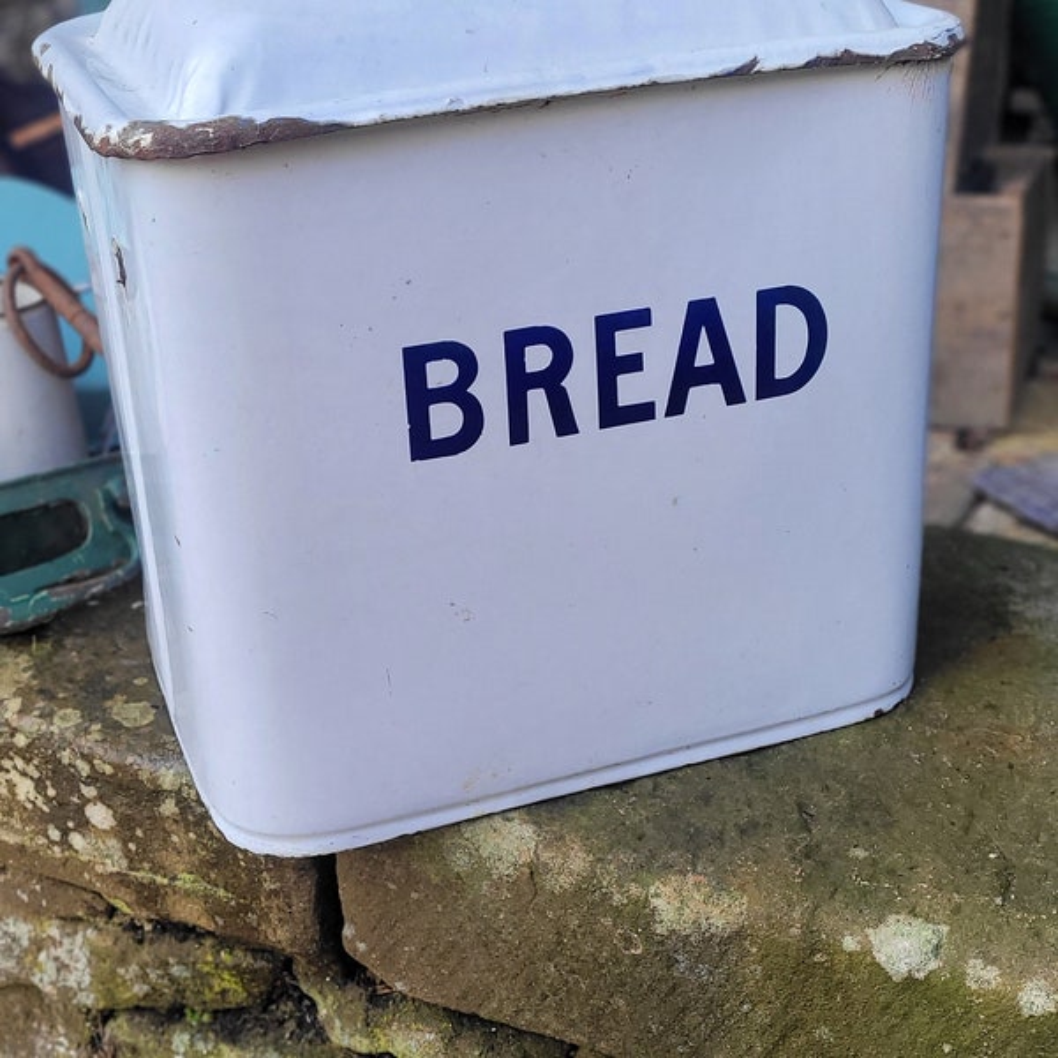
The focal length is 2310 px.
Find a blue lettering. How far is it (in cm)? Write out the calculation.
Location: (619, 369)
Edge pixels: (618, 312), (619, 425)
Apparent size = √((619 - 618)² + (425 - 312)²) = 113 px
Actual size ≈ 4.6 cm
Distance from the camera = focal length × actual size / apparent size = 2310 × 4.6 / 113 = 94.0 cm
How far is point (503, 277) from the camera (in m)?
0.909
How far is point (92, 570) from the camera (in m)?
1.215
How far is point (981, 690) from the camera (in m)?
1.101
